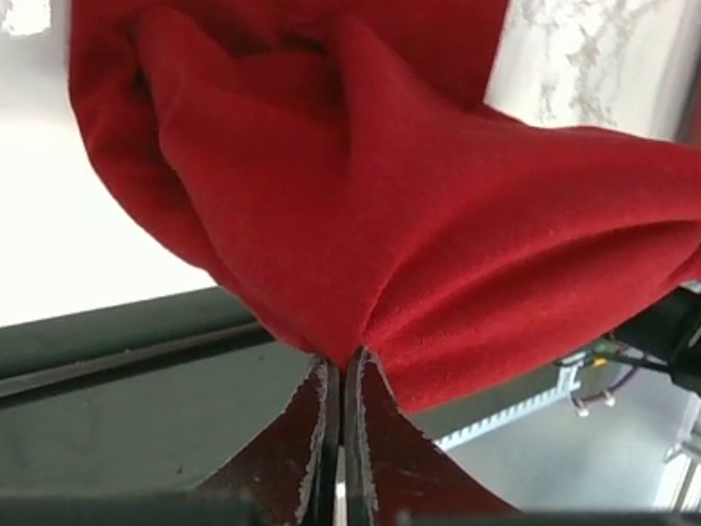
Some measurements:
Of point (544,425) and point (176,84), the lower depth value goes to point (176,84).
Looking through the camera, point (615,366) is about 64.7 cm away.
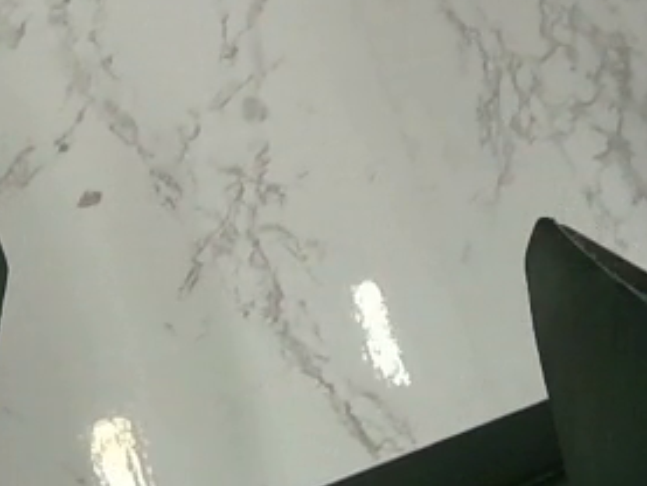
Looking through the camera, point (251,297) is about 40.2 cm away.
